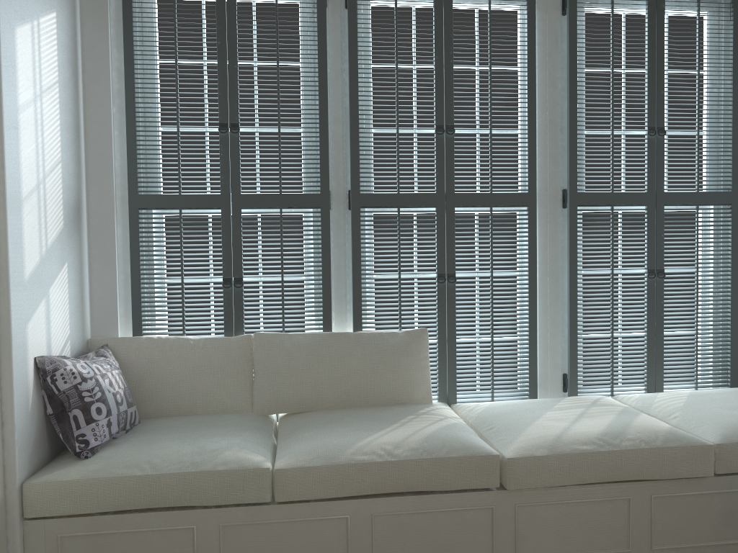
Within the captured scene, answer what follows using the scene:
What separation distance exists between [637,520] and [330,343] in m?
1.36

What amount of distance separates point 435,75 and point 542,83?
0.53 meters

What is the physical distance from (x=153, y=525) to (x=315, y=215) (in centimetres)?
144

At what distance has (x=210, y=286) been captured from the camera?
2.80 m

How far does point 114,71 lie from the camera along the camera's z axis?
276 centimetres

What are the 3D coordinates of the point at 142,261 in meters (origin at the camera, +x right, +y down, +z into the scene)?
(-0.98, -0.07, 2.75)

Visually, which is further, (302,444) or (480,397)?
(480,397)

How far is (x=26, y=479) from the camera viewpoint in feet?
6.74

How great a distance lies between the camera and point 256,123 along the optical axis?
2864 millimetres

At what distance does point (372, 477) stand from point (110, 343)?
129cm

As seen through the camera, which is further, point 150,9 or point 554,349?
point 554,349

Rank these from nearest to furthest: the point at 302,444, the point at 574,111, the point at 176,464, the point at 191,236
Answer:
the point at 176,464
the point at 302,444
the point at 191,236
the point at 574,111

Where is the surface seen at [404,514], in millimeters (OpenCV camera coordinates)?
(121, 809, 2171)

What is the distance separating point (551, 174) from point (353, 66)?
1.05m

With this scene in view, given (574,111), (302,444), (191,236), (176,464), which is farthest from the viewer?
(574,111)

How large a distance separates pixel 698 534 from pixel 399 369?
4.16 feet

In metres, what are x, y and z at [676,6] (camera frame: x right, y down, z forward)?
(1.48, -1.30, 3.08)

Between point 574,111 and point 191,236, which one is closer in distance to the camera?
point 191,236

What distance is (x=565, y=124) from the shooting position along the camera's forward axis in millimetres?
3022

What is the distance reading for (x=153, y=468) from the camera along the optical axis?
2.08 meters

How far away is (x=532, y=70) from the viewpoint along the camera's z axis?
9.61 feet

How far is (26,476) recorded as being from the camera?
2053 mm

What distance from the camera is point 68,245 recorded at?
2.49 m
